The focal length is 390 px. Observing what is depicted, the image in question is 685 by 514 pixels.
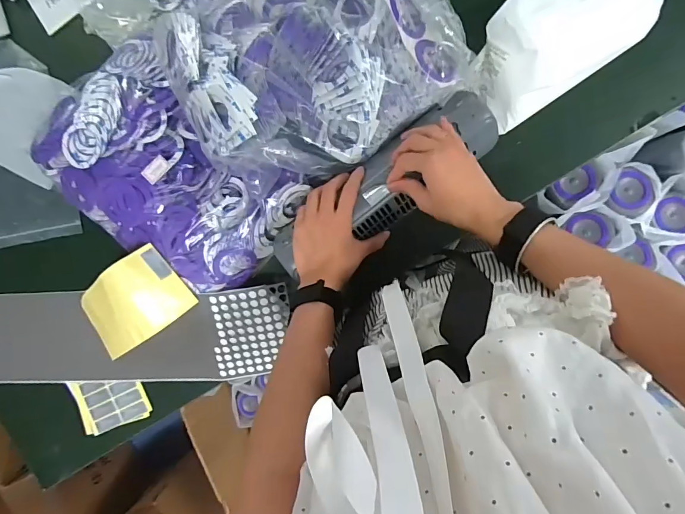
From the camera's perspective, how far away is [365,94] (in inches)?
18.01

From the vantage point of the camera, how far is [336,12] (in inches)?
19.42

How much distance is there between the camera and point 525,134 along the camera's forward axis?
20.56 inches

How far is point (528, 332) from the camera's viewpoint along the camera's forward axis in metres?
0.226

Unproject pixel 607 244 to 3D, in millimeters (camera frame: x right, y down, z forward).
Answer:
(424, -19, 631)

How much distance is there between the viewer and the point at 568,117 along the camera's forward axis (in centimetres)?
52.3

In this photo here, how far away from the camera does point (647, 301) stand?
28.3 centimetres

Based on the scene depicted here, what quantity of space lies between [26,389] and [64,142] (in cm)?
45.4

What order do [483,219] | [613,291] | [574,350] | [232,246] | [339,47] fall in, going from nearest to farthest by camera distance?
[574,350], [613,291], [483,219], [339,47], [232,246]

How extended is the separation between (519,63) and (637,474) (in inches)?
17.35

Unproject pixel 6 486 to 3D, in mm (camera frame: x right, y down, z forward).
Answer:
(-790, 538, 927)

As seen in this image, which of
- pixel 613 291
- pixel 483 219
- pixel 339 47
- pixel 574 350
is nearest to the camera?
pixel 574 350

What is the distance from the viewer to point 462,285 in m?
0.313

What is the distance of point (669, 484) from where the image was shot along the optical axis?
15.4 cm

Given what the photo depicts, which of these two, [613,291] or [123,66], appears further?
[123,66]

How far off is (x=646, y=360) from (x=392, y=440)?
8.32 inches

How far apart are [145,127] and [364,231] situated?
32.1 centimetres

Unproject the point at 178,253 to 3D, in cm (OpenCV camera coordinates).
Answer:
(-22.2, -0.5, 53.5)

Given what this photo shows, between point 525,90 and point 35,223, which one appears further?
point 35,223

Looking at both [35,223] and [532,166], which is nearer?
[532,166]

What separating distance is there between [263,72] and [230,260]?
0.790 feet

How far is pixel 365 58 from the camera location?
46.4 centimetres

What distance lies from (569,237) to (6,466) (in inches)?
50.35
